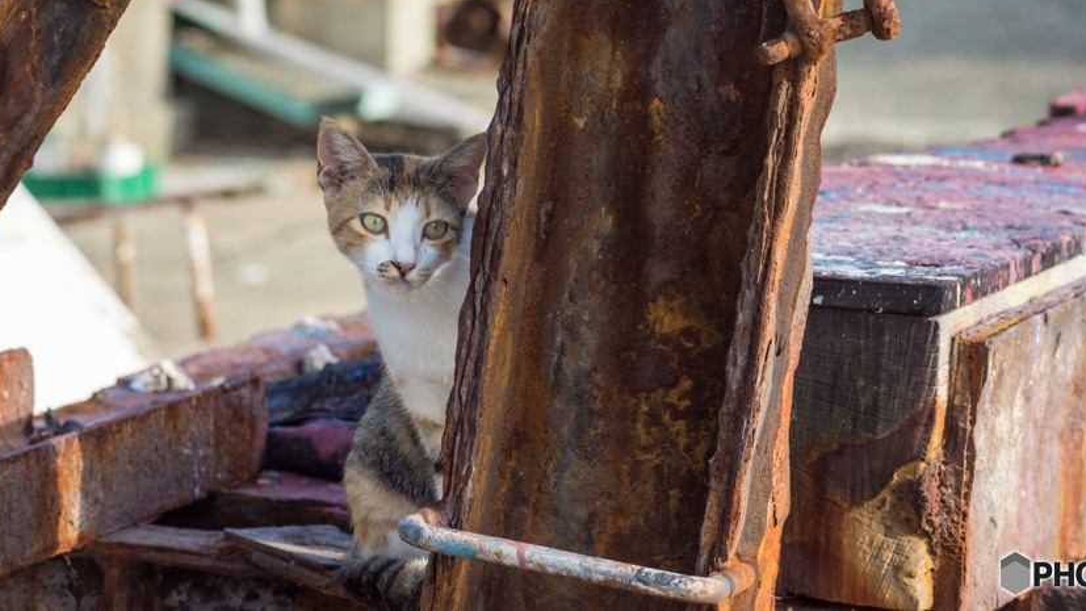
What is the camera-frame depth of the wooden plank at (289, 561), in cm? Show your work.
Edge pixels: (225, 537), (351, 543)
Real size parallel to the image plane ≈ 19.1 cm
Size in the image = √((351 - 225)² + (543 - 537)²) = 126 px
Focal length ≈ 1500 px
Depth = focal length × real size / size in the image = 1500 × 19.1 / 126 = 227.4 cm
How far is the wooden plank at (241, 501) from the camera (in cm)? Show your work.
Edge pixels: (154, 521), (350, 526)
Real size parallel to the image plane ≈ 33.9 cm
Size in the image = √((350 - 154)² + (526 - 521)²) = 196 px
Depth = focal length × real size / size in the image = 1500 × 33.9 / 196 = 259.4 cm
